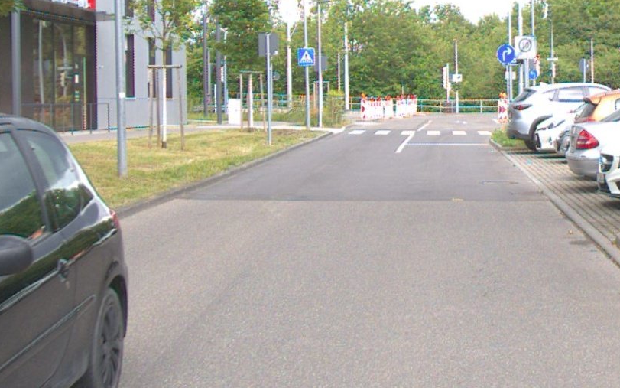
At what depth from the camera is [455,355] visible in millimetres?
7534

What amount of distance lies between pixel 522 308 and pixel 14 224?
4.97m

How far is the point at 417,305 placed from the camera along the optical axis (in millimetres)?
9282

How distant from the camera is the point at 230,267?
1132 centimetres

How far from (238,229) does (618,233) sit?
4311 millimetres

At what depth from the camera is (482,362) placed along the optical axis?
735 centimetres

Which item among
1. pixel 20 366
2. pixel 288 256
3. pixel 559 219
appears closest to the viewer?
pixel 20 366

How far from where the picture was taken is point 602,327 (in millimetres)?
8320

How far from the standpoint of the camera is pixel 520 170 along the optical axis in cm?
2480

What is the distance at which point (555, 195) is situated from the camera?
1842cm

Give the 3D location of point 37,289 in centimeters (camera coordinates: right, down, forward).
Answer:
(-107, 35, 509)

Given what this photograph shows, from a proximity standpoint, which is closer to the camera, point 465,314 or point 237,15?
point 465,314

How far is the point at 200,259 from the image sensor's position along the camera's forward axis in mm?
11904

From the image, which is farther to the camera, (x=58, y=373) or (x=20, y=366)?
(x=58, y=373)

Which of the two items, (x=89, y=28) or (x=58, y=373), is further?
(x=89, y=28)

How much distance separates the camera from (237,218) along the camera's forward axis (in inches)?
618

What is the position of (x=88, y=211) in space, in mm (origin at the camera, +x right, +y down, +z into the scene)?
(-1015, 73, 5907)

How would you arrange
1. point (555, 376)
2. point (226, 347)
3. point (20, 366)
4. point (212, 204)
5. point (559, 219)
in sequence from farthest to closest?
point (212, 204), point (559, 219), point (226, 347), point (555, 376), point (20, 366)

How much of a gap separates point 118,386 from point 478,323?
2.85 m

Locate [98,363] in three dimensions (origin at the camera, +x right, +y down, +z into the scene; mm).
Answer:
(-993, 758, 6114)

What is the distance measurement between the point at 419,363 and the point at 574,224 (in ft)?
26.1

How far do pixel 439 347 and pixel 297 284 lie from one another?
2.79 meters

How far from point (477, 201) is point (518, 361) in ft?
35.2
